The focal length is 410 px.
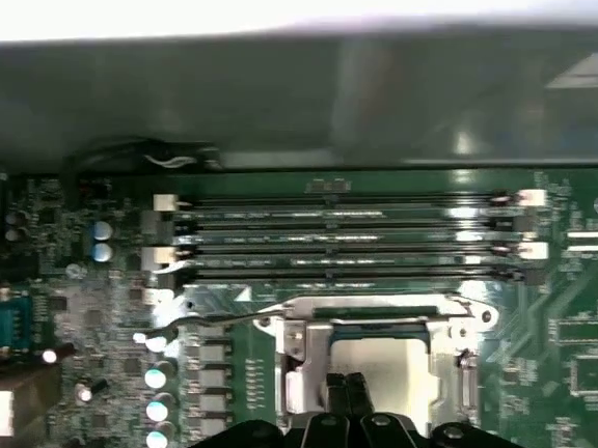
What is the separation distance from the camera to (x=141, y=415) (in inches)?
7.05

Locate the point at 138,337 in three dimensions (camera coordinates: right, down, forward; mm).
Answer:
(-69, 49, 179)

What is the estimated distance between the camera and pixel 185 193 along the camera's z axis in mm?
178

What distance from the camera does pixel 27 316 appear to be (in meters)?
0.179

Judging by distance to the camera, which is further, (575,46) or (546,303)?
(546,303)

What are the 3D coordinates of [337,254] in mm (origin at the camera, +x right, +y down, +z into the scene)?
(16, 13, 174)

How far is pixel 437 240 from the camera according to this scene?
0.564 feet

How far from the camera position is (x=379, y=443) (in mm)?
105

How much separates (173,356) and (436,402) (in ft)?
0.368

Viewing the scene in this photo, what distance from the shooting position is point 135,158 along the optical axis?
15.5cm

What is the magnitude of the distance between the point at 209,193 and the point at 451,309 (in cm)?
11.4

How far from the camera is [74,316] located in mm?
180

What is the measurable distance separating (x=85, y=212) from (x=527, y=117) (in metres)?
0.171

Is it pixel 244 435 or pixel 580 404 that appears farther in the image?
pixel 580 404

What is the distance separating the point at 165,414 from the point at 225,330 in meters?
0.042

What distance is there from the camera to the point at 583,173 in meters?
0.171

